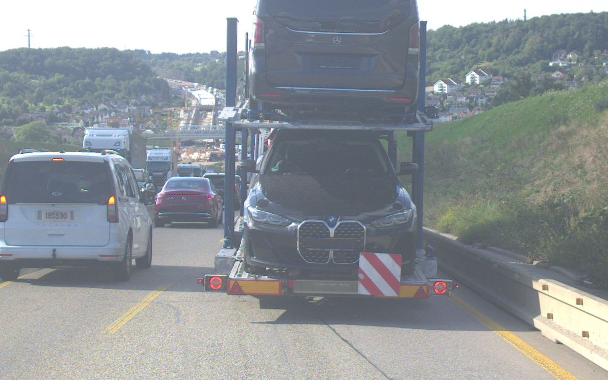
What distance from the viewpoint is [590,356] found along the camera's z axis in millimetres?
11241

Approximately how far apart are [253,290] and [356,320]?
121 centimetres

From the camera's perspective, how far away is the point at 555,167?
169 ft

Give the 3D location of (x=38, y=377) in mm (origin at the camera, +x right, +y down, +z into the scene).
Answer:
(-1967, 1384, 9907)

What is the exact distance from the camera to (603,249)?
829 inches

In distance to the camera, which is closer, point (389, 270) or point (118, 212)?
point (389, 270)

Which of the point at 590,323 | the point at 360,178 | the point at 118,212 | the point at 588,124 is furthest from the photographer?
the point at 588,124

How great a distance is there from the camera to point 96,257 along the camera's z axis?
17.7 metres

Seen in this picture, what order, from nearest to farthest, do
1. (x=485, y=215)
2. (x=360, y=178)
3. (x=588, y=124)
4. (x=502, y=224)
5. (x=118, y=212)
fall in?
(x=360, y=178) < (x=118, y=212) < (x=502, y=224) < (x=485, y=215) < (x=588, y=124)

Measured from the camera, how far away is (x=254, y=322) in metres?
13.7

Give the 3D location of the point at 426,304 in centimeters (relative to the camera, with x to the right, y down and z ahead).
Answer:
(122, 113, 1330)

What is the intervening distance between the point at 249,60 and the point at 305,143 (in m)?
2.14

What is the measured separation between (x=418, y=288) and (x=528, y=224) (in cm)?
1672

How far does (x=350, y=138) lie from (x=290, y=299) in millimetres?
2606

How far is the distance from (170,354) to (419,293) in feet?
10.6

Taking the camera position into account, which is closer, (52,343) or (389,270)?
(52,343)

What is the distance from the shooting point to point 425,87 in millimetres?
13880

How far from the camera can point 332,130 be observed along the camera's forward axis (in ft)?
46.6

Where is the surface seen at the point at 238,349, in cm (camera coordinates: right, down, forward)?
(-57, 138, 1166)

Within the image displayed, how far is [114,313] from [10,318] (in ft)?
3.99

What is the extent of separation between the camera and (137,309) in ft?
49.5

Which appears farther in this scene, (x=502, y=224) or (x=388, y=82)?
(x=502, y=224)

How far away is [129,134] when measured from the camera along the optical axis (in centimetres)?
7311
